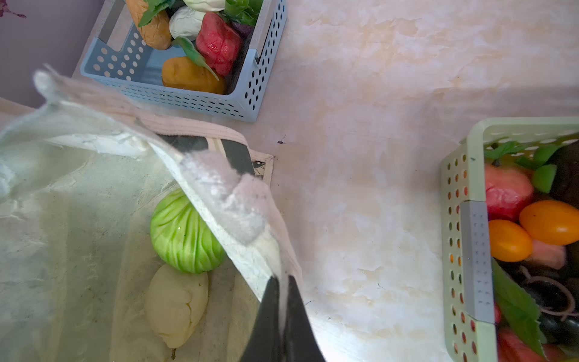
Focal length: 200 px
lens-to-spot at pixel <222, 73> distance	0.296 m
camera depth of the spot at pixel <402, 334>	0.216 m
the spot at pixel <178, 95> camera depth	0.283 m
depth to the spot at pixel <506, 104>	0.237 m
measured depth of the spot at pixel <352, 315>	0.231 m
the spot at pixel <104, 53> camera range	0.339 m
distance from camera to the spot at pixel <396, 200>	0.245 m
